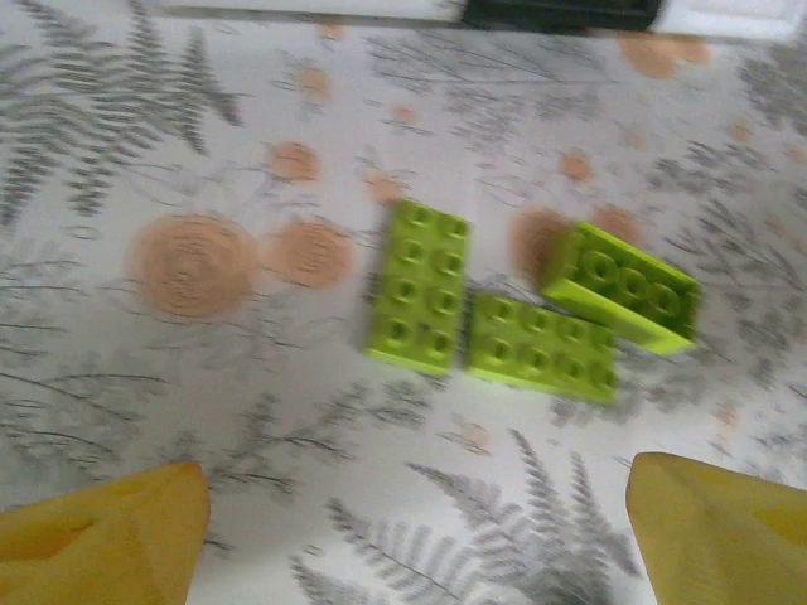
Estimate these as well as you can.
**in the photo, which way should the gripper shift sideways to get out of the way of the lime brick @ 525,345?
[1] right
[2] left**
2

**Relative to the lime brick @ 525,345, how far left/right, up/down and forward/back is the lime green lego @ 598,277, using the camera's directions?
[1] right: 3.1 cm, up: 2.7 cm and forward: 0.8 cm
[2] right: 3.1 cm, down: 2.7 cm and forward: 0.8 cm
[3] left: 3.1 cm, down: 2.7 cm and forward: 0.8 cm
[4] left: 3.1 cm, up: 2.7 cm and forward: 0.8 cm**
1

